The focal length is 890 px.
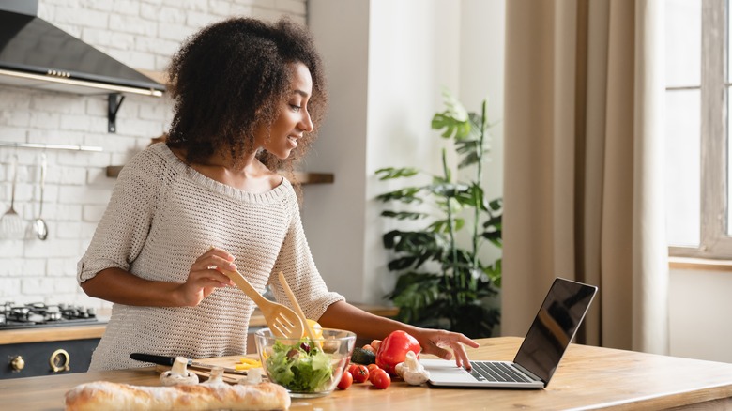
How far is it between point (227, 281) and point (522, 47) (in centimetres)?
226

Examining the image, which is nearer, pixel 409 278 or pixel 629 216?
pixel 629 216

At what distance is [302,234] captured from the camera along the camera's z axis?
216cm

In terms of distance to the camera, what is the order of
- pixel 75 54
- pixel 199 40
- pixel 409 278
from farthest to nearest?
pixel 409 278 → pixel 75 54 → pixel 199 40

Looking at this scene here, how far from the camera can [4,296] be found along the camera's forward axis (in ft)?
11.2

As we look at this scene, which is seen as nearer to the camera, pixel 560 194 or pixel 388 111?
pixel 560 194

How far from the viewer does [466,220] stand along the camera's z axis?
4.26 m

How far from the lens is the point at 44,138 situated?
3.50 meters

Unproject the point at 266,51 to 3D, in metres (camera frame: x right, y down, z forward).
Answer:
(-0.23, -0.35, 2.02)

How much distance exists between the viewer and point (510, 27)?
360 cm

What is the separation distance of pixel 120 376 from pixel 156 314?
22 cm

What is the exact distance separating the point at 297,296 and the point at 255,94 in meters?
0.50

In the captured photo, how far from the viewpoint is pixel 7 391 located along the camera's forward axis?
1.50 m

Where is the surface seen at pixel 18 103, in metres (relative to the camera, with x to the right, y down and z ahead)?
(-1.35, -0.39, 3.45)

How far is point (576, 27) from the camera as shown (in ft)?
11.1

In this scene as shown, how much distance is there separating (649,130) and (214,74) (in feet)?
5.75

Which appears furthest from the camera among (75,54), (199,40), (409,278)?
(409,278)

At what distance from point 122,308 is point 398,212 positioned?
219 centimetres

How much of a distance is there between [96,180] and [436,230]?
1.47 meters

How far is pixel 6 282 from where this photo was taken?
135 inches

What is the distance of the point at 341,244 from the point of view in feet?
13.5

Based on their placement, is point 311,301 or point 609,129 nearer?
point 311,301

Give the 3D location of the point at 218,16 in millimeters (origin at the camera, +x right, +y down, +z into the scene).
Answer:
(-671, -859, 4039)
